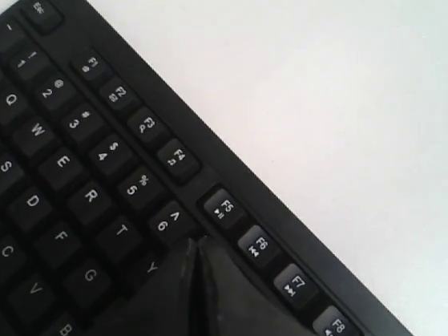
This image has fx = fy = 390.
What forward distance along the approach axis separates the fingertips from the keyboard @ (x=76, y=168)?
Approx. 2.1 inches
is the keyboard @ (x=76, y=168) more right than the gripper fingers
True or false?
False
